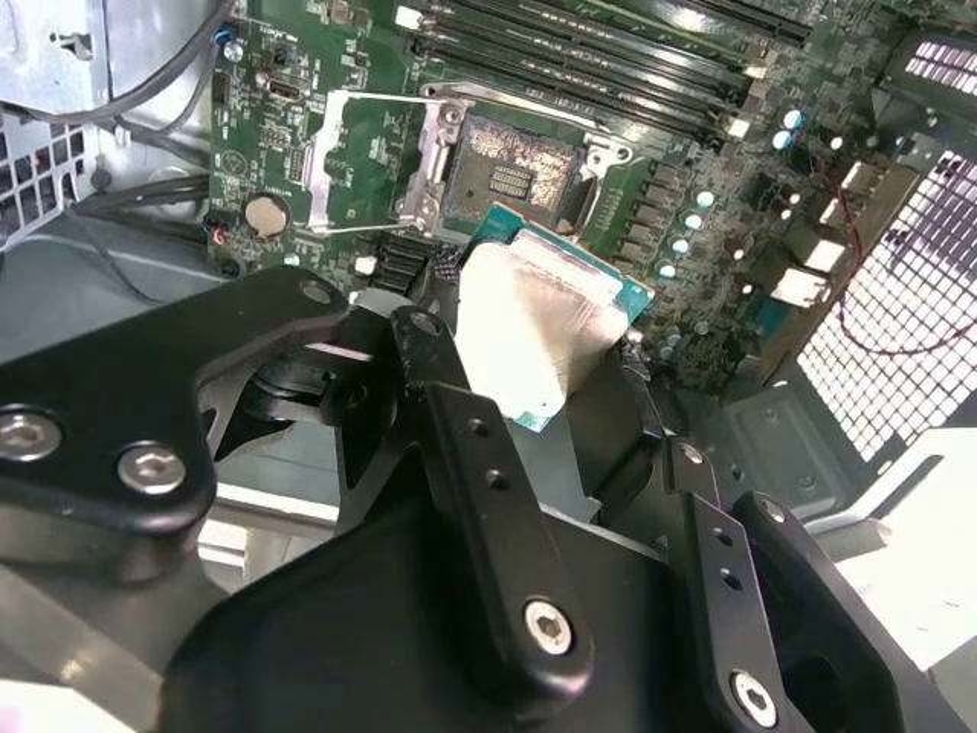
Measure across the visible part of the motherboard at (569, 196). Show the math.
True span ~ 31.9 cm
Edge pixels: (211, 196), (872, 196)
Span in the image = 872 - 211 = 661 px
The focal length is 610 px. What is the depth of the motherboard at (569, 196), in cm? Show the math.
Distance from the camera = focal length * true span / span in the image = 610 * 31.9 / 661 = 29.4 cm
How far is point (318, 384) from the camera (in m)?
0.108
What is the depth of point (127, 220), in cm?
32.3
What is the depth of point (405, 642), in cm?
6.1
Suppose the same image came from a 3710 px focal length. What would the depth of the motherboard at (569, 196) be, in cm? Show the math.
Distance from the camera = focal length * true span / span in the image = 3710 * 31.9 / 661 = 179.0 cm
